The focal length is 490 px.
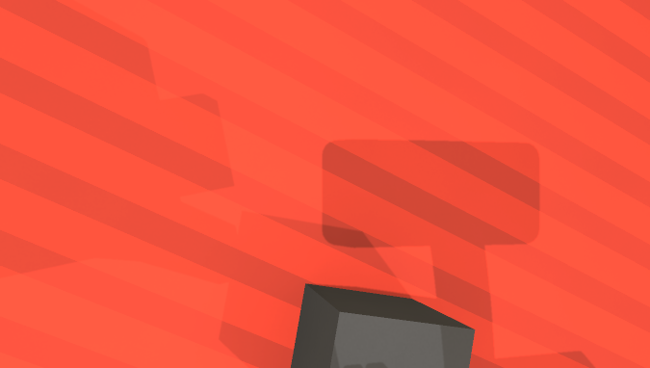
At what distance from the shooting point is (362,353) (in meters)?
0.126

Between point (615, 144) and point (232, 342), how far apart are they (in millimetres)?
165

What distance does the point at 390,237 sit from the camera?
0.562ft

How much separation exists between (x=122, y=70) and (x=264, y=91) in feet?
0.145

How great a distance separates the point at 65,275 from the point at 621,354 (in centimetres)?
20.6

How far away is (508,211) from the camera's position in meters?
0.184

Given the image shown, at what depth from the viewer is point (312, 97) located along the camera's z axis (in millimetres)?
164

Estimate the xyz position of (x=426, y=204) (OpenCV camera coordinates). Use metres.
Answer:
(0.036, 0.007, 0.175)

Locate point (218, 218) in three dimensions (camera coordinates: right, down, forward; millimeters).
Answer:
(-35, 11, 156)

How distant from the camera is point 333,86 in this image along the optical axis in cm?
16.6

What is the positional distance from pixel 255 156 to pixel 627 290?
0.156 meters

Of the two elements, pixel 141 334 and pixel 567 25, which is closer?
pixel 141 334

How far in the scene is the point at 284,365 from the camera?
0.161 metres

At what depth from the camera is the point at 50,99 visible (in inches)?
5.64

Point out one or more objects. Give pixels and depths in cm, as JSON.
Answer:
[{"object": "cube", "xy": [378, 350], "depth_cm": 12.7}]

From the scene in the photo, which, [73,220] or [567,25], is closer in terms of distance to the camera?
[73,220]

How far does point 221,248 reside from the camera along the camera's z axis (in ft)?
0.511
